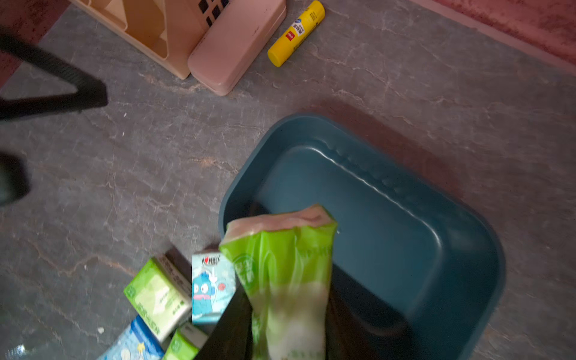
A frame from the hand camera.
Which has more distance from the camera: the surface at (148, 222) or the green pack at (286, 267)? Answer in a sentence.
Of the green pack at (286, 267) and the surface at (148, 222), the more remote from the camera is the surface at (148, 222).
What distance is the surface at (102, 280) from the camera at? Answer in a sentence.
In this image, the depth of the surface at (102, 280) is roughly 27.5 cm.
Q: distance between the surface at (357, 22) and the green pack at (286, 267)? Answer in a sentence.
The Euclidean distance from the surface at (357, 22) to the green pack at (286, 267) measures 34.4 cm.
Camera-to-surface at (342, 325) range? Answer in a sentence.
The surface at (342, 325) lies at roughly 6.6 cm from the camera.
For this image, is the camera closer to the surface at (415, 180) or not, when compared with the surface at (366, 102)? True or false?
True
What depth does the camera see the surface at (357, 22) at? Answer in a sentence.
The surface at (357, 22) appears at a camera distance of 29.5 cm.
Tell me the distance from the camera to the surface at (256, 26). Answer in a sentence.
The surface at (256, 26) appears at a camera distance of 27.8 cm.
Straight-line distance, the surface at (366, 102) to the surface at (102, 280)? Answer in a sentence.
In the real scene, the surface at (366, 102) and the surface at (102, 280) are separated by 42.5 cm, point to point.
